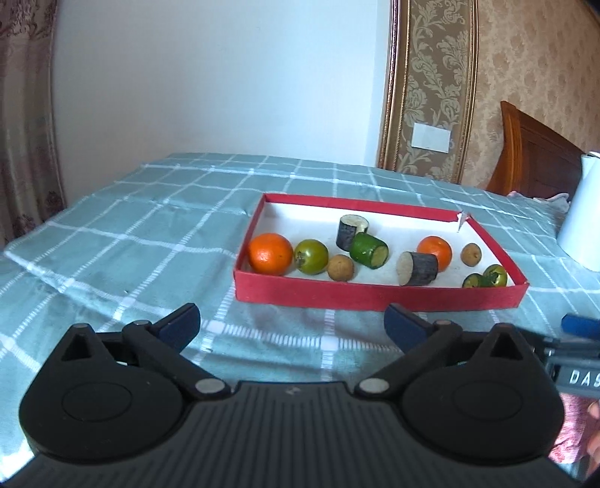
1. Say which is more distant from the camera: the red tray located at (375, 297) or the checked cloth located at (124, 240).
the checked cloth
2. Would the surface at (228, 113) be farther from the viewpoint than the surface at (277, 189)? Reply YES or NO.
YES
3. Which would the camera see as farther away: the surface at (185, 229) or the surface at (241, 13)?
the surface at (241, 13)
